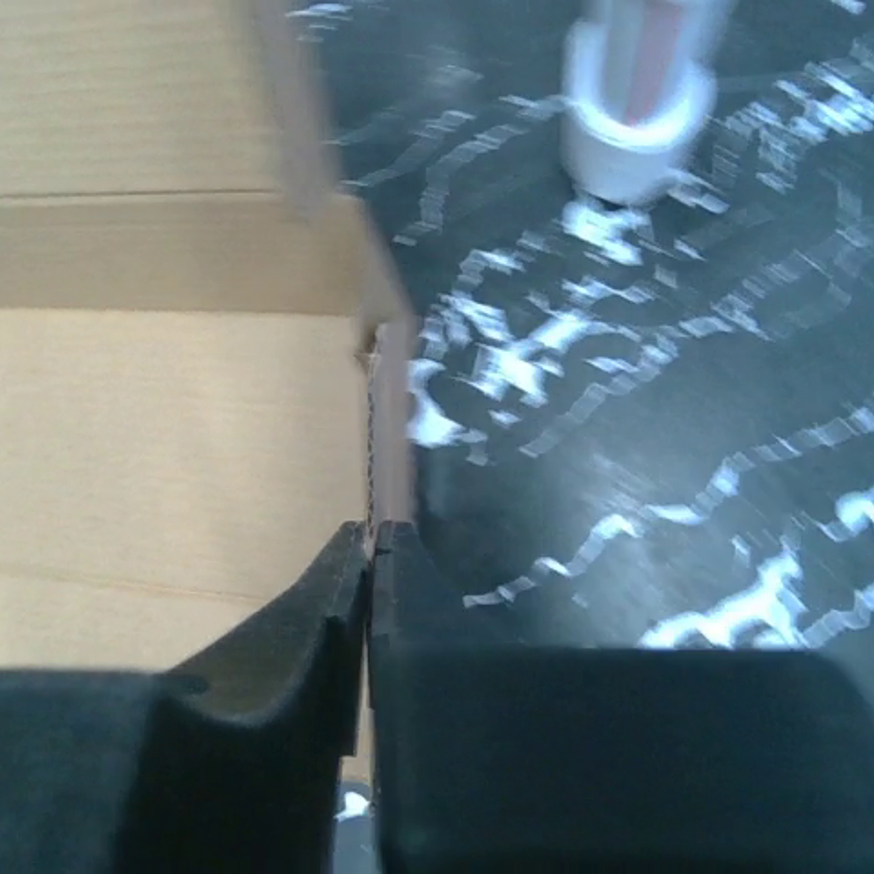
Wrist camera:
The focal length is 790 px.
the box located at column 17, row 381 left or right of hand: left
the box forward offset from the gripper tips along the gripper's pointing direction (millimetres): 107
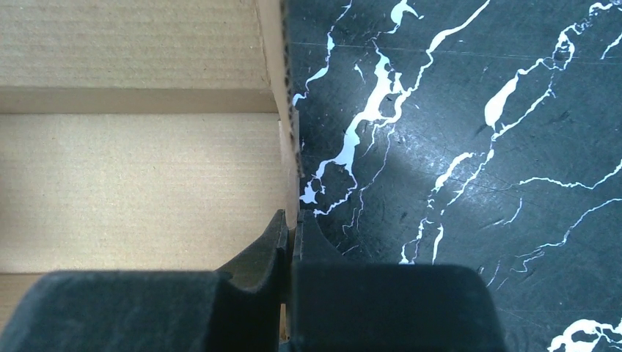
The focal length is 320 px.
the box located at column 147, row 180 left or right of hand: left
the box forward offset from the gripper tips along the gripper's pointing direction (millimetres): 27
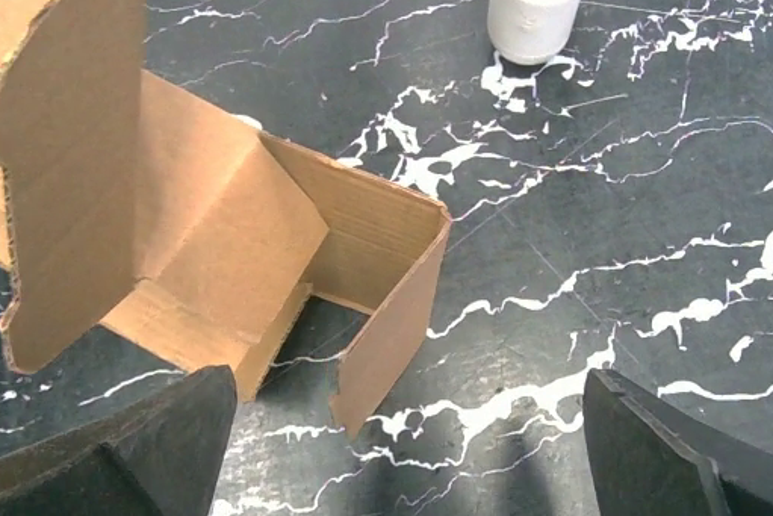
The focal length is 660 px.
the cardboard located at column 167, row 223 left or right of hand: left
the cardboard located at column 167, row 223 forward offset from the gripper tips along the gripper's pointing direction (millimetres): 35
